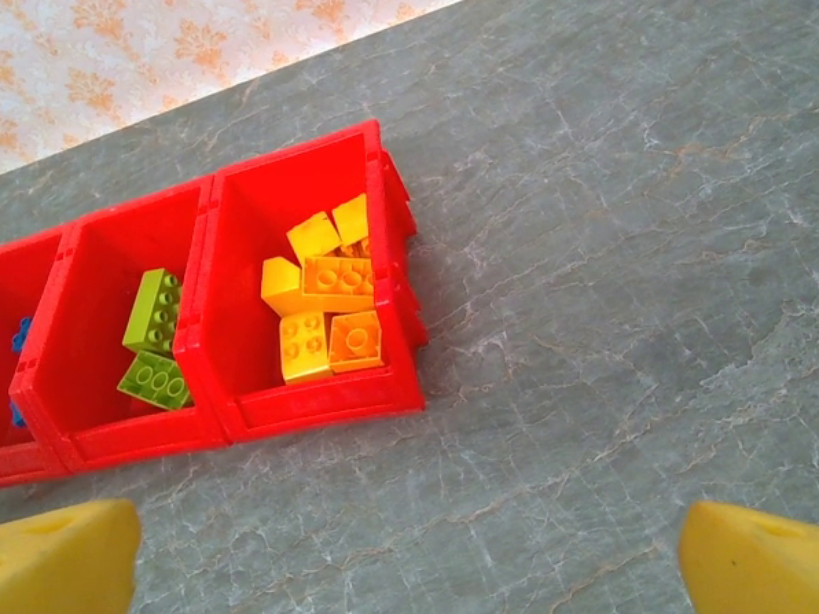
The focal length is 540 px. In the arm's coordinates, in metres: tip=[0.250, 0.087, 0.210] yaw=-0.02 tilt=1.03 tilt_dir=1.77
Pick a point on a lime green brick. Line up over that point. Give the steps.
Lime green brick: pixel (151, 319)
Where the gripper would land: (555, 598)
Error right in the picture ≈ -0.255 m
Error up in the picture ≈ 0.184 m
Picture right, in the arm's axes = (cos(yaw), sin(yaw)) = (cos(-0.02), sin(-0.02)) = (1.000, -0.020)
Picture up, in the arm's axes = (-sin(yaw), cos(yaw)) = (0.020, 1.000)
Move = error right × picture right + error up × picture up = -0.255 × (1.000, -0.020) + 0.184 × (0.020, 1.000) = (-0.251, 0.189) m
Goal = tip + move = (0.250, 0.087) + (-0.251, 0.189) = (-0.001, 0.276) m
Distance to move = √((-0.251)² + 0.189²) = 0.314 m
Lined up before moving (within 0.02 m)? 0.314 ≥ 0.02, so no
